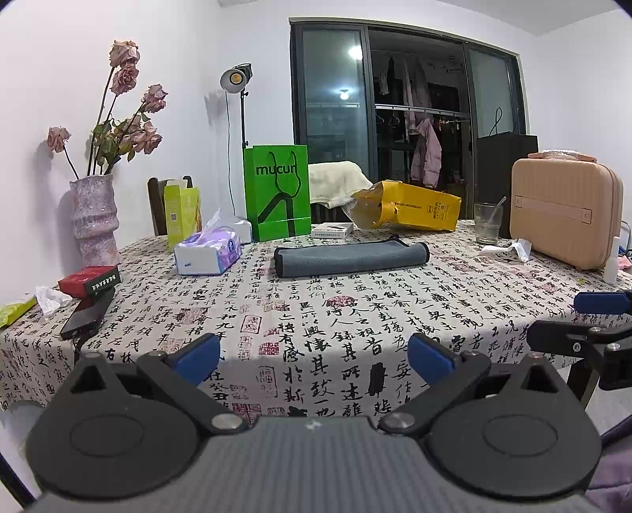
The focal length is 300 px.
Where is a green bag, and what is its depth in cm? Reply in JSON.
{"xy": [277, 191], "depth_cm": 81.5}
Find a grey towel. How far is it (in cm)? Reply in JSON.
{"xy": [350, 259], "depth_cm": 53.0}
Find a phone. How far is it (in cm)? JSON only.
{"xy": [85, 320], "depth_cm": 32.8}
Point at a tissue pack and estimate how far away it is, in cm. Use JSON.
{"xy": [207, 255], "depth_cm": 53.2}
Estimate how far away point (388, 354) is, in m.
0.30
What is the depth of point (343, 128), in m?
2.30
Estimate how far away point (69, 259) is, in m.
0.57
